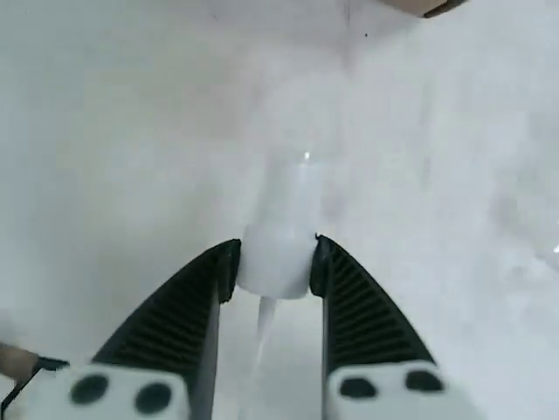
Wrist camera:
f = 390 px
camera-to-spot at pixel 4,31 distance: 20 centimetres.
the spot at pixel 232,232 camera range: 22 centimetres.
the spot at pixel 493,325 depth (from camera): 23 centimetres.
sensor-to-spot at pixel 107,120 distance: 21 centimetres.
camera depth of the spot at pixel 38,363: 24 centimetres.
